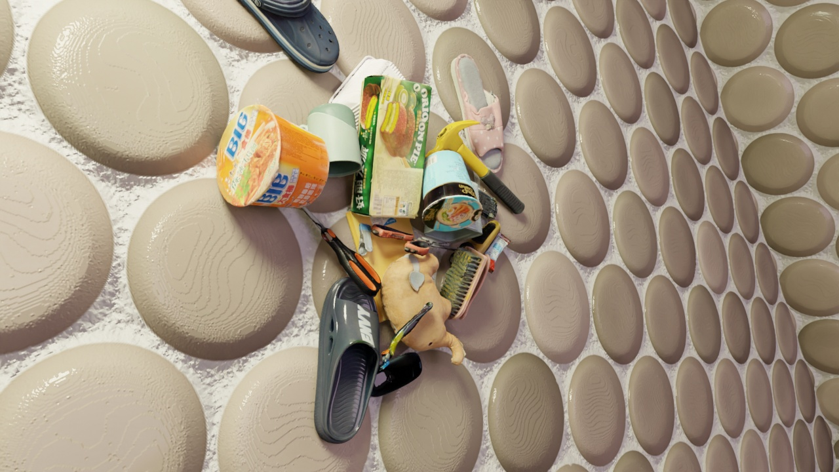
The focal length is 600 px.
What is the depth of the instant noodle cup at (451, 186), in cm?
110.0
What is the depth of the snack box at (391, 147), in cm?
105.8
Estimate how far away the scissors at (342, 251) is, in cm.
101.3
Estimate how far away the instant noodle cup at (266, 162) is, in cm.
90.2
